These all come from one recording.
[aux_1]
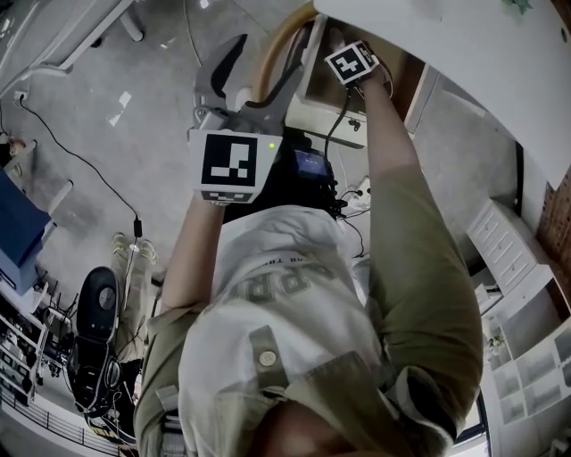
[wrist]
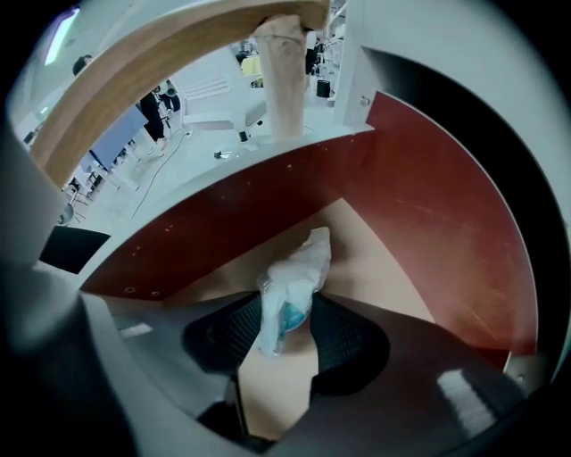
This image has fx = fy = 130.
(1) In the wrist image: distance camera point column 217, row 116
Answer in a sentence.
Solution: It's roughly 45.4cm from the lens.
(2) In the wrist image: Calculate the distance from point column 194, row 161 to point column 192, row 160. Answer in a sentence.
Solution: I get 4.6cm.
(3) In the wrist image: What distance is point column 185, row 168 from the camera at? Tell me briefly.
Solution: Somewhere near 91.5cm.
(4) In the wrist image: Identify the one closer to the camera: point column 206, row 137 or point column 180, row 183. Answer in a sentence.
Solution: The closer one is point column 180, row 183.
